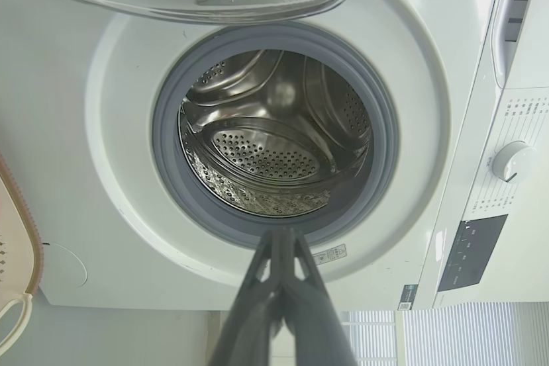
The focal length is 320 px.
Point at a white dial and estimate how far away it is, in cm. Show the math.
Location: (514, 159)
Endpoints: (502, 179), (525, 144)
Apparent span = √((525 - 502)² + (179 - 144)²) = 42 px
Actual span ≈ 5.5 cm
Distance = focal length × actual span / apparent span = 320 × 5.5 / 42 = 41.9 cm
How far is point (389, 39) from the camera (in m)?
0.37
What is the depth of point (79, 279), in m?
0.58
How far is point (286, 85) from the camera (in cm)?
43.0
